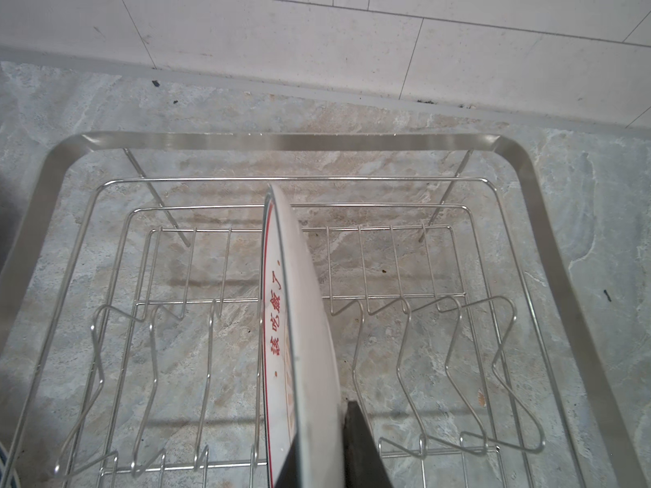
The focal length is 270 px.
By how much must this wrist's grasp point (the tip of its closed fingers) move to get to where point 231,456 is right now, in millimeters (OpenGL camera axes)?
(-73, -99, -114)

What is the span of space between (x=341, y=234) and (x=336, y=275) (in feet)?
0.137

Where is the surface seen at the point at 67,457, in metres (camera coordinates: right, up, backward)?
(-0.199, -0.153, -0.200)

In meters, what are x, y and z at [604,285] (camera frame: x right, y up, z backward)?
(0.281, -0.039, -0.272)

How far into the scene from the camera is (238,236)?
0.277 meters

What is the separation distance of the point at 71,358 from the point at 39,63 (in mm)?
363

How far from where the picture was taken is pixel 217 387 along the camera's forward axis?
0.731 feet

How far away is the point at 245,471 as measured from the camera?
20.1 cm

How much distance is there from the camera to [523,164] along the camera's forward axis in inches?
7.27

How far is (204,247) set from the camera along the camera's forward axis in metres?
0.271

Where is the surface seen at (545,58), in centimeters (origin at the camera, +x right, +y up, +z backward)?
(25.1, 19.7, -32.8)

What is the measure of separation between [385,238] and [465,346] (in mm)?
120

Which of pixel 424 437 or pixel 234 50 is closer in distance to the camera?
pixel 424 437

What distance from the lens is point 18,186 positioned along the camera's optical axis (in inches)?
11.44

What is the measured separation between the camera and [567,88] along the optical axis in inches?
13.85

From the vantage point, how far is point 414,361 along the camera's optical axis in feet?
0.776

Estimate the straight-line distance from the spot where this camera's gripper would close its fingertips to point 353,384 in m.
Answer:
0.149

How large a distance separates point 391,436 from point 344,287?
12.2 centimetres

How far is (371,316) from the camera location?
0.251 m

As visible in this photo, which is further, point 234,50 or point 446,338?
point 234,50

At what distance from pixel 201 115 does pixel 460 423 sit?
0.402m

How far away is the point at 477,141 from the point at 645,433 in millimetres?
274

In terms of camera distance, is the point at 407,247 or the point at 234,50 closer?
the point at 407,247

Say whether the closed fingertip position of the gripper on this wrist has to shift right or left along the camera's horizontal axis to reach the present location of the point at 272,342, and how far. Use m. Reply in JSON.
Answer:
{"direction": "left", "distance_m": 0.034}

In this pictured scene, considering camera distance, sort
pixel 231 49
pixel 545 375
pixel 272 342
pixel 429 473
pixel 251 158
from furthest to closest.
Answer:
1. pixel 231 49
2. pixel 251 158
3. pixel 545 375
4. pixel 429 473
5. pixel 272 342

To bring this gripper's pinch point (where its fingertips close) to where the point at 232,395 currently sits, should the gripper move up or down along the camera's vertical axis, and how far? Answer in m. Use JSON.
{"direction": "down", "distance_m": 0.062}

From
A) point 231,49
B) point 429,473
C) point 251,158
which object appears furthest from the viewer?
point 231,49
